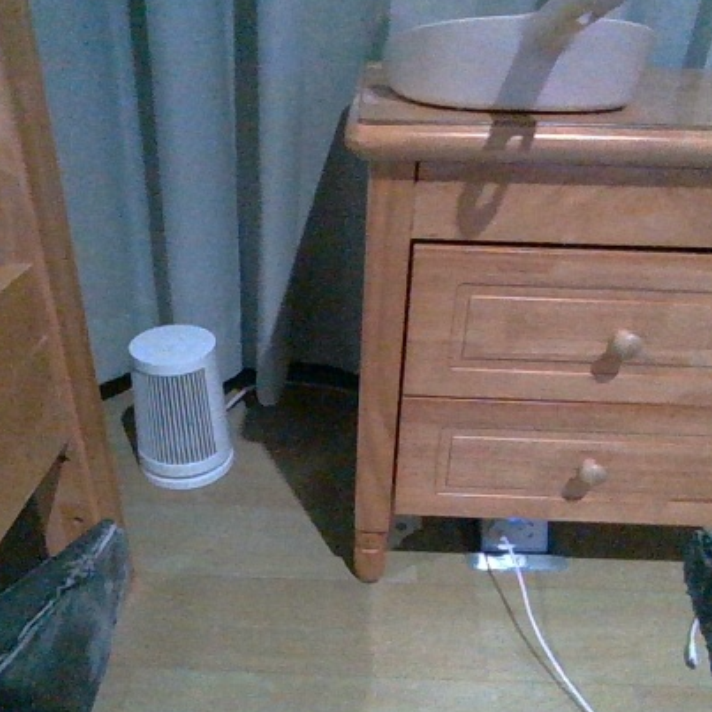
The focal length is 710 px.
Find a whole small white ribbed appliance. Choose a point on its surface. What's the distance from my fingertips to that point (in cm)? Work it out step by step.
Where the fingertips would meet: pixel (403, 553), depth ≈ 10.2 cm
Whole small white ribbed appliance: pixel (179, 398), depth ≈ 88.0 cm
Ahead = object depth - fingertip depth = 88.0 - 10.2 = 77.8 cm
Right of the fingertips ≈ -21.2 cm
Down from the fingertips ≈ -2.9 cm
Distance = √(ahead² + right² + down²) = √(77.8² + (-21.2)² + (-2.9)²) = 80.7 cm
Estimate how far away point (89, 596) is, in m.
0.087
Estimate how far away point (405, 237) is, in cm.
59.1
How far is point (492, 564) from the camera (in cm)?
83.8
